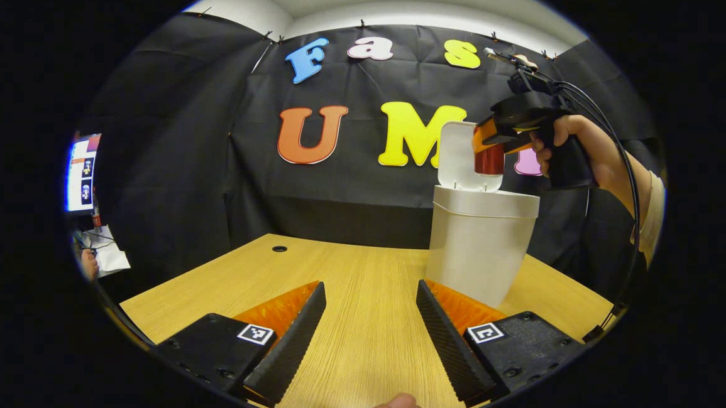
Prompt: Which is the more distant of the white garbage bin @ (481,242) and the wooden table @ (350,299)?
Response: wooden table

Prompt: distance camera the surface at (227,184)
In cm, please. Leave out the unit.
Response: 74

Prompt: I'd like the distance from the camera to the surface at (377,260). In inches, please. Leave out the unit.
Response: 23

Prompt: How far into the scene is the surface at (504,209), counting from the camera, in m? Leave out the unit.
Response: 0.26

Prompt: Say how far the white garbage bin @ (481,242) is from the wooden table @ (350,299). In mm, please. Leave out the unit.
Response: 278

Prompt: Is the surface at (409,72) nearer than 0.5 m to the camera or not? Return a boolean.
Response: false

